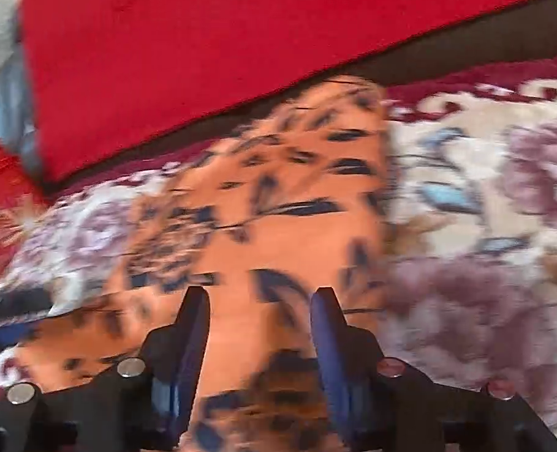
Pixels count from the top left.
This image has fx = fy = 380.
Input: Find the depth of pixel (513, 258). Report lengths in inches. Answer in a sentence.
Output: The range from the camera to pixel (513, 258) is 6 inches.
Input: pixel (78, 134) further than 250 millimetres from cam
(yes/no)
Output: yes
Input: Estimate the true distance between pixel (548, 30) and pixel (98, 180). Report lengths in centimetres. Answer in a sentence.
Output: Between pixel (548, 30) and pixel (98, 180), the distance is 62 centimetres.
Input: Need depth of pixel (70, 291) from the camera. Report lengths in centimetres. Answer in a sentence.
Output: The camera sees pixel (70, 291) at a depth of 35 centimetres.
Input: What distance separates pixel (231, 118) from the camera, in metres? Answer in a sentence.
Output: The camera sees pixel (231, 118) at a depth of 0.45 metres.
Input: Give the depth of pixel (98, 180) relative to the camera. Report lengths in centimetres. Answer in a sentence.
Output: The z-distance from the camera to pixel (98, 180) is 53 centimetres.
